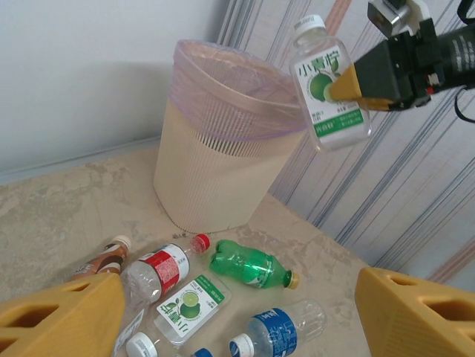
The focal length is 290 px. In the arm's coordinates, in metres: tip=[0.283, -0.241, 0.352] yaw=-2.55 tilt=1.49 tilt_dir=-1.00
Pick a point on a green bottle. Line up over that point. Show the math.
Green bottle: at (249, 265)
Going straight down, the gripper lands: below the picture
Error right in the picture ≈ 0.125 m
Error up in the picture ≈ 0.285 m
Picture right, in the arm's axes = (cos(yaw), sin(yaw)) = (cos(-2.55), sin(-2.55)) = (-0.830, -0.558)
Picture up, in the arm's axes = (-sin(yaw), cos(yaw)) = (0.558, -0.830)
Move = error right × picture right + error up × picture up = 0.125 × (-0.830, -0.558) + 0.285 × (0.558, -0.830) = (0.055, -0.306) m
Goal = tip + move = (0.283, -0.241) + (0.055, -0.306) = (0.338, -0.547) m
Length of the move = √(0.055² + (-0.306)²) = 0.311 m
Lined up already (within 0.02 m)? 0.311 ≥ 0.02, so no
